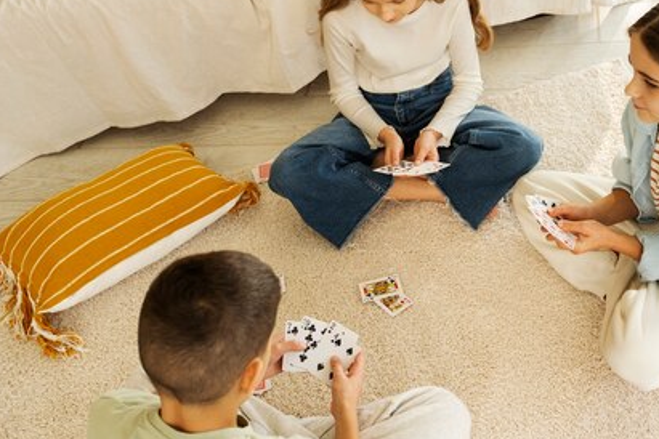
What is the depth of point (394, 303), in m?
2.135
